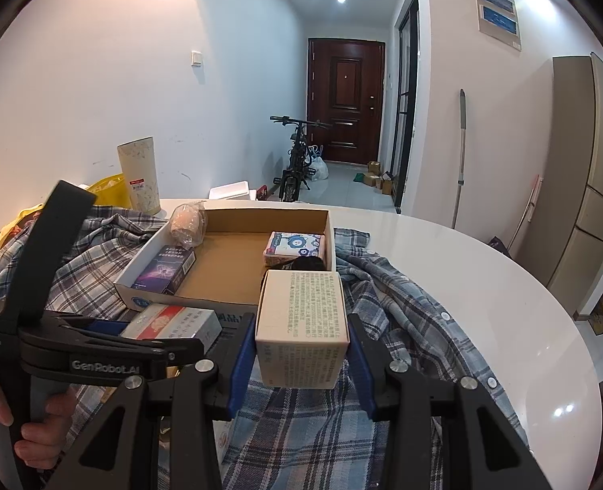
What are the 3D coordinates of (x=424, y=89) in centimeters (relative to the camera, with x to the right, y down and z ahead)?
(72.7, -92.6, 111.3)

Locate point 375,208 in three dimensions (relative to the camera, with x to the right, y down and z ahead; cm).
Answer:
(74.5, -37.7, 240.3)

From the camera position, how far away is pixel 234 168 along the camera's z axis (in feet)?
5.710

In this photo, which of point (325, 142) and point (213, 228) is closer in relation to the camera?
point (213, 228)

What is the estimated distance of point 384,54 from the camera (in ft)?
9.262

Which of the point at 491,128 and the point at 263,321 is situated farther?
the point at 491,128

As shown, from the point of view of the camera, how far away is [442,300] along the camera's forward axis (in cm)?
27.0

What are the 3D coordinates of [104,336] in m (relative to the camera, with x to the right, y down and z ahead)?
(-0.113, 0.051, 0.100)

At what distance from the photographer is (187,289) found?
268 mm

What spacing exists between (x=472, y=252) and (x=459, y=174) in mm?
1066

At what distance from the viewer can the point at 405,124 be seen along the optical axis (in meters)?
2.098

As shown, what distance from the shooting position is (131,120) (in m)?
0.734

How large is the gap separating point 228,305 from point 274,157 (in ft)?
8.469

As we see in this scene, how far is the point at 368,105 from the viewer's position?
3.369 metres

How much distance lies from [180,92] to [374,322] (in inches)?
52.30

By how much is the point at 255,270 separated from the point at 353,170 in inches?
143.61

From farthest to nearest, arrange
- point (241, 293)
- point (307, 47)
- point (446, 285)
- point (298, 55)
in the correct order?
point (307, 47) → point (298, 55) → point (446, 285) → point (241, 293)

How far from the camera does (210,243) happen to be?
1.143ft

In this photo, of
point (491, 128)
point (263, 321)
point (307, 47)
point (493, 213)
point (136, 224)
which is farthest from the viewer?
point (307, 47)

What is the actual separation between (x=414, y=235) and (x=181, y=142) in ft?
3.906

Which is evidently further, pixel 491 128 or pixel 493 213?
pixel 493 213

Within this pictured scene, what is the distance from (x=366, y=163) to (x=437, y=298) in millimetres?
3935

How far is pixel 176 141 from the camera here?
105.1 cm
